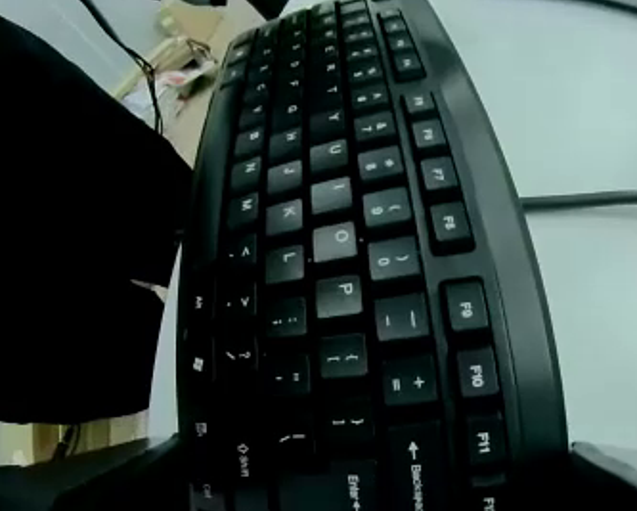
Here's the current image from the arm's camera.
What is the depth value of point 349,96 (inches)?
around 5.6 in
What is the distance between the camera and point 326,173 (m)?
around 0.128 m
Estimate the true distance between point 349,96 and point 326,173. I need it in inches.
around 1.9 in
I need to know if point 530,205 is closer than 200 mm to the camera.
yes
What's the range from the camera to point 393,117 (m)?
around 0.127 m
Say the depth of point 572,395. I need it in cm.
around 7.5 cm
